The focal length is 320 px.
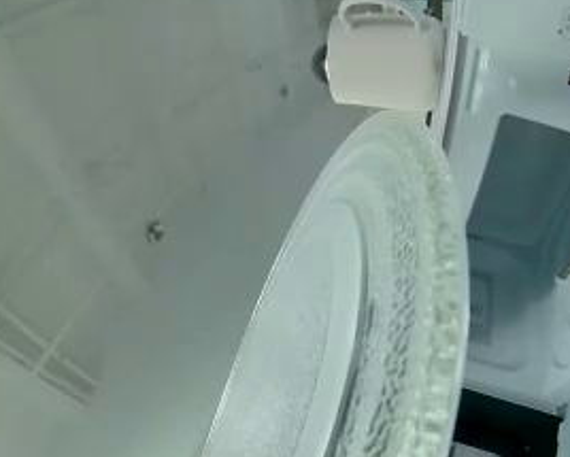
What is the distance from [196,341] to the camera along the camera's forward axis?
2.85 m

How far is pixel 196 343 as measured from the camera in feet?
9.31

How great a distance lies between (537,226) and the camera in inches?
17.58

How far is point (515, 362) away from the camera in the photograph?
13.50 inches

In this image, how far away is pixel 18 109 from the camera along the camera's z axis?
75.65 inches

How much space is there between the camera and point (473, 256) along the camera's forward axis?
48.6 centimetres
